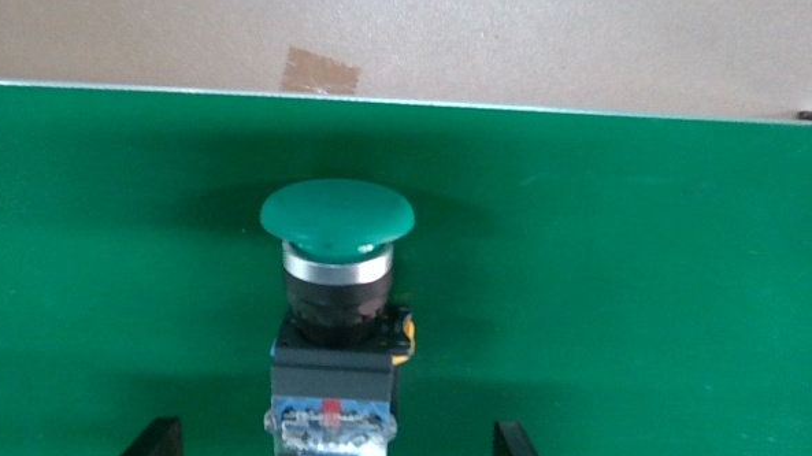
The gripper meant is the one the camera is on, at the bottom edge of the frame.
Q1. What left-right shift would put the TCP in line with the dark-green belt at pixel (622, 254), in cm?
A1. Right by 8.2 centimetres

Q2. From where this photo was taken, how far away is the dark-green belt at pixel (622, 254), in cm?
A2. Roughly 15.2 centimetres

Q3. to reach the green-capped button at pixel (334, 321) the gripper should move how much each direction in its frame
In cm, please.
A3. Left by 0.0 centimetres, up by 4.3 centimetres, back by 2.4 centimetres

Q4. Give the vertical distance between the gripper's pointing direction and the dark-green belt at pixel (622, 254) in the hand-mounted camera view. In cm, please.
A4. Up by 5.7 centimetres

